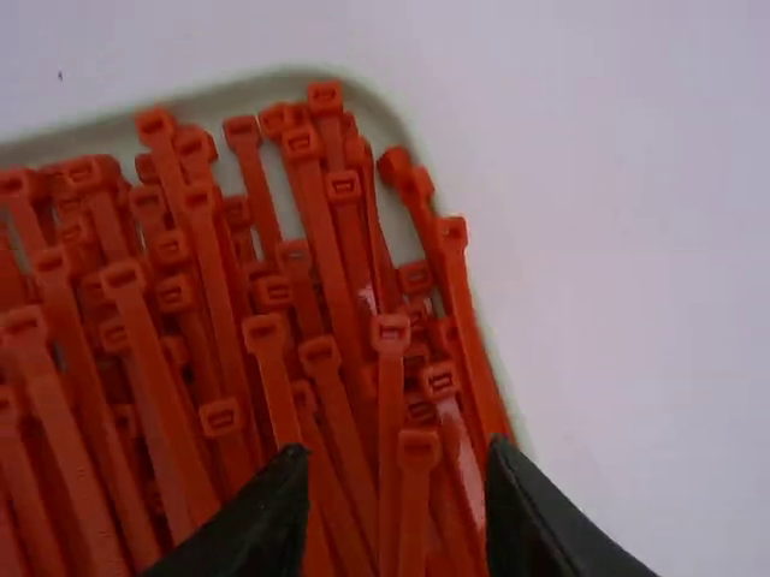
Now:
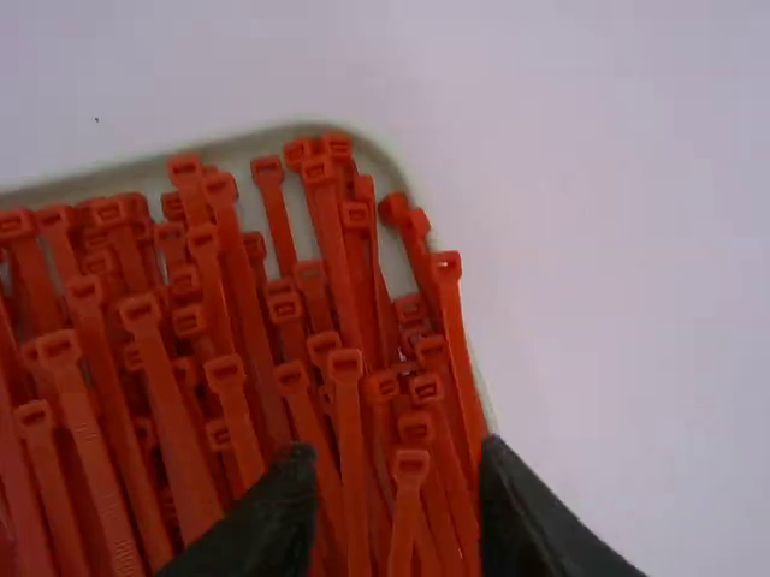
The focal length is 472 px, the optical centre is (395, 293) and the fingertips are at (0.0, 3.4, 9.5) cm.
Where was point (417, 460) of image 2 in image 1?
[424, 444]
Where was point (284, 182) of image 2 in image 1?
[262, 147]
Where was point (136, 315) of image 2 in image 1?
[119, 283]
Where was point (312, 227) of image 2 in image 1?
[294, 203]
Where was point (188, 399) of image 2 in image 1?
[177, 382]
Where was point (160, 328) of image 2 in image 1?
[146, 299]
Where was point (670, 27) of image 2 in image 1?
out of view
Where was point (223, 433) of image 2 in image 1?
[219, 417]
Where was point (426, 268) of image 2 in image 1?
[431, 234]
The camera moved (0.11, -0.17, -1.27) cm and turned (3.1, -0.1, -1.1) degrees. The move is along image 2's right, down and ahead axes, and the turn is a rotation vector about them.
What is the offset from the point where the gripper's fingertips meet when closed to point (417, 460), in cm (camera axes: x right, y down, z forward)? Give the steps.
Match in image 1: (424, 444)
Lens distortion: small
Corrected for the turn = (424, 444) rotated by (-3.1, 0.1, 1.1) degrees = (422, 473)
Parallax in y = 473 - 460 = 13 px
Pixels from centre = 473 - 293 = 180 px
Depth = (focal length · move down - pixels from centre · move ahead) / parallax = (472 · (-0.17) - 180 · (-1.27)) / 13 = (-80.24 - (-228.6)) / 13 = 148.36 / 13 = 11.4 cm
Right of the camera = (x - centre x) · depth / focal length = (417 - 395) · 11.4 / 472 = 0.5 cm
Down from the camera = (y - centre y) · depth / focal length = (460 - 293) · 11.4 / 472 = 4.0 cm
From the fingertips = (right, down, depth) - fingertips = (0.5, 4.0, 11.4) - (0.0, 3.4, 9.5) = (0.5, 0.6, 1.9) cm
Between the fingers? no
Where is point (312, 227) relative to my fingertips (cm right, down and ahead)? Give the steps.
Match in image 1: (294, 203)
Lens distortion: too large to triangulate
Estimated depth ≈ 14.5 cm
Right of the camera = (x - centre x) · depth / focal length = (312 - 395) · 14.5 / 472 = -2.5 cm
Down from the camera = (y - centre y) · depth / focal length = (227 - 293) · 14.5 / 472 = -2.0 cm
From the fingertips = (right, down, depth) - fingertips = (-2.5, -2.0, 14.5) - (0.0, 3.4, 9.5) = (-2.5, -5.4, 5.0) cm
Between the fingers? no
